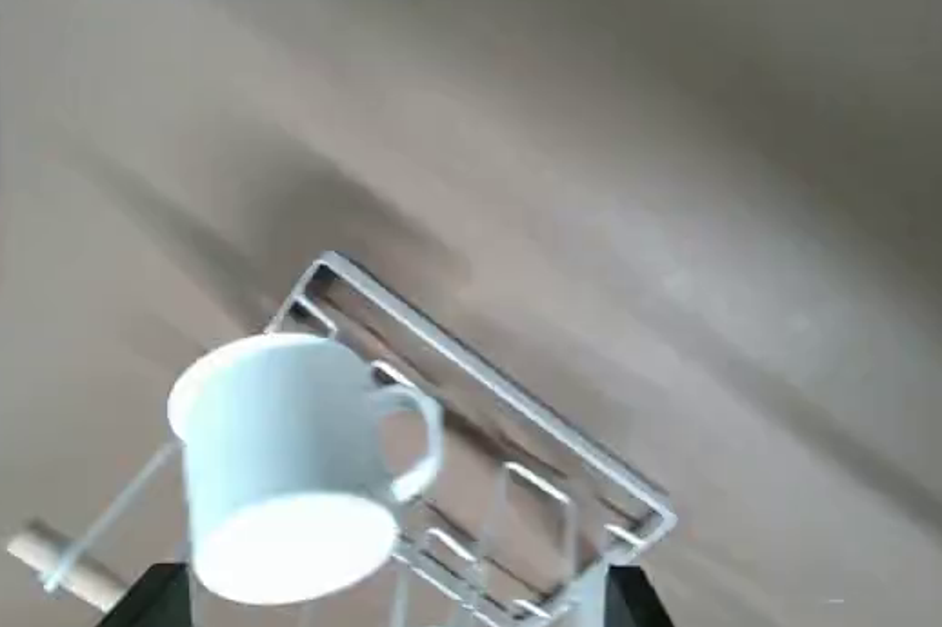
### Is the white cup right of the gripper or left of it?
left

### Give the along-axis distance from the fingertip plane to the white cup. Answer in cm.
5.8cm

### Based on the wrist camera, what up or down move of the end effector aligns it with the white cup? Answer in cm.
0.7cm up

